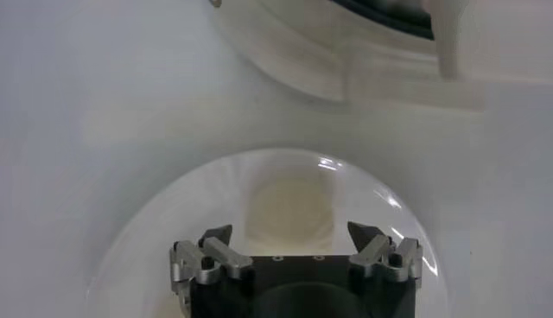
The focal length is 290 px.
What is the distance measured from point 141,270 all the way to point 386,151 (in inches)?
9.76

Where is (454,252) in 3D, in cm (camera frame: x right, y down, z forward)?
(18.1, 9.1, 29.0)

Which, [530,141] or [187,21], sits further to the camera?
[530,141]

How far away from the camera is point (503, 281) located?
29.7cm

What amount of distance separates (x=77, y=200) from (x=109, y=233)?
0.039 m

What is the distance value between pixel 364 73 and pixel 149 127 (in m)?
0.210

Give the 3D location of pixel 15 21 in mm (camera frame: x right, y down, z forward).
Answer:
(-221, -120, 238)

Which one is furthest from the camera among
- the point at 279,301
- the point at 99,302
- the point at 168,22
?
the point at 168,22

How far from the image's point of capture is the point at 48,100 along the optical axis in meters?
0.239

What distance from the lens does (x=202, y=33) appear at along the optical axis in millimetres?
260

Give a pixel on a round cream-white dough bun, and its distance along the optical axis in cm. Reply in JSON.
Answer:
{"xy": [289, 210], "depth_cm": 25.6}

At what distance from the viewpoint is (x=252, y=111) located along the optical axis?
0.264 metres

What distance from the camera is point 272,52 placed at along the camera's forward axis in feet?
0.878

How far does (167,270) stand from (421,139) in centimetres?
27.1

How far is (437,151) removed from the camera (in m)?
0.292

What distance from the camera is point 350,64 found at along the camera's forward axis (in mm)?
280

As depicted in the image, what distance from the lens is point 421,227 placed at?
0.263 meters

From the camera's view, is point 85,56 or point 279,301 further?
point 85,56
